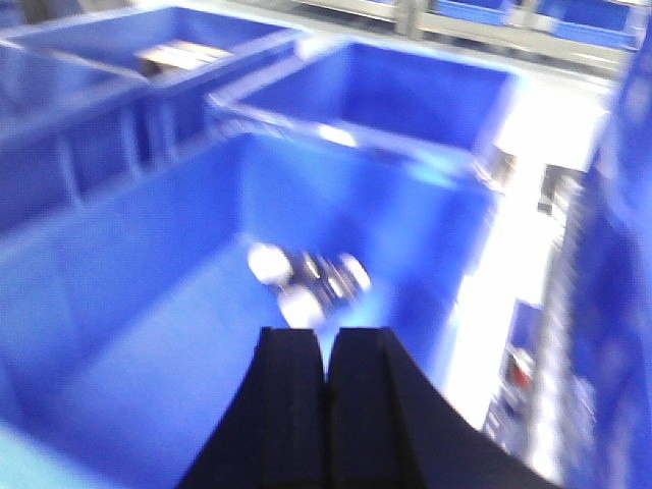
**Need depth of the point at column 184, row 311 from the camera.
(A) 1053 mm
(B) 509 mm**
B

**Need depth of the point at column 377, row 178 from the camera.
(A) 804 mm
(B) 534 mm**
B

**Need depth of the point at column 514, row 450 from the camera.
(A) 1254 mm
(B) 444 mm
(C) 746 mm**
B

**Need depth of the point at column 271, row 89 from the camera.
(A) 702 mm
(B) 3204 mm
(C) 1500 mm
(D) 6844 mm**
A

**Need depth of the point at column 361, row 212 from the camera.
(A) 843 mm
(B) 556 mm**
B

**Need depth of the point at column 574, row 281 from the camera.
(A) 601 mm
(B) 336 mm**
A

